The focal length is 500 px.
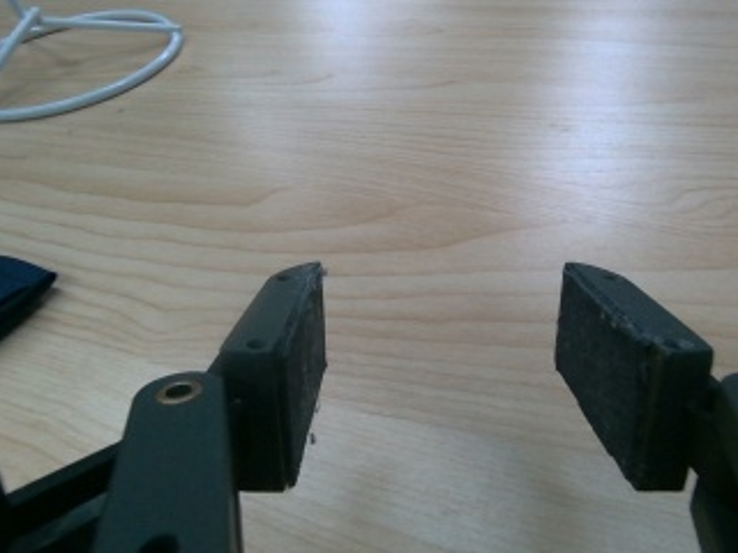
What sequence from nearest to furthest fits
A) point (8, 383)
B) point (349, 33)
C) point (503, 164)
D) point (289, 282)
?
point (289, 282)
point (8, 383)
point (503, 164)
point (349, 33)

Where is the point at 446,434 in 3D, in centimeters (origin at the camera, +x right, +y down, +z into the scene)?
(2.0, 4.1, 12.8)

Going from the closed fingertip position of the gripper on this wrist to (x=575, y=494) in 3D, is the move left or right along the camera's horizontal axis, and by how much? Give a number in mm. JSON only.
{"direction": "right", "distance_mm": 32}

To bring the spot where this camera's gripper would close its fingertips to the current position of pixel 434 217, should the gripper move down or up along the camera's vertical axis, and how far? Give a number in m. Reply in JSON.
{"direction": "up", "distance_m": 0.030}

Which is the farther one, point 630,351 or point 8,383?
point 8,383

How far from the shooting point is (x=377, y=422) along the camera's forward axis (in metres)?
0.133

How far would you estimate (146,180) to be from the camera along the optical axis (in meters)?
0.220

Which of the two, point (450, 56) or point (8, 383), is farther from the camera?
point (450, 56)

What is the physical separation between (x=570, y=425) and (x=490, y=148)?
124 millimetres

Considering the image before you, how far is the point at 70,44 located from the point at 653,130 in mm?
351

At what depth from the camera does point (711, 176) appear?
183 mm

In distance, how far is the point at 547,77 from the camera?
0.798ft

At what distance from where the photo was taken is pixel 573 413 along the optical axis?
5.03 inches

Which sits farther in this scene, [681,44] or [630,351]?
[681,44]

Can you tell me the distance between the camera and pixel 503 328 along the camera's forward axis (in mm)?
148

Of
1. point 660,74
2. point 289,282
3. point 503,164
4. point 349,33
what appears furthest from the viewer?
point 349,33

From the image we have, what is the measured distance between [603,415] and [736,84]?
0.224 m

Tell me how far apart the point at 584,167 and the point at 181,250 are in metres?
0.158

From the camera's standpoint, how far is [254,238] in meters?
0.187

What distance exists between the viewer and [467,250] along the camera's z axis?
0.171m

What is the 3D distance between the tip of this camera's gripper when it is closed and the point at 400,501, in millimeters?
47

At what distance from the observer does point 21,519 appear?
64 mm

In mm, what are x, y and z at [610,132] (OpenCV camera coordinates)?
(103, -62, 207)

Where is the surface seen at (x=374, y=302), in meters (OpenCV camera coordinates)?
(0.002, 0.008, 0.160)

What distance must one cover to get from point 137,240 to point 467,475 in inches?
5.78

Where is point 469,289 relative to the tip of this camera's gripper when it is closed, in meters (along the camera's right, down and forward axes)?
(0.016, -0.004, 0.048)

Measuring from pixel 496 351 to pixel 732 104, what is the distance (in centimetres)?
17.4
